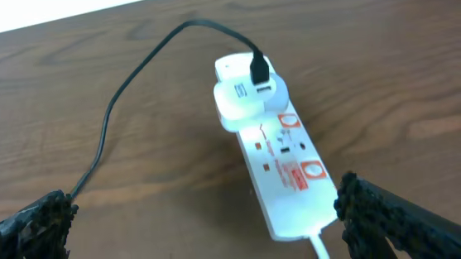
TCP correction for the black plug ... Right: 5.9 centimeters and up: 0.2 centimeters.
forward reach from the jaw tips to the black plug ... 16.8 centimeters.
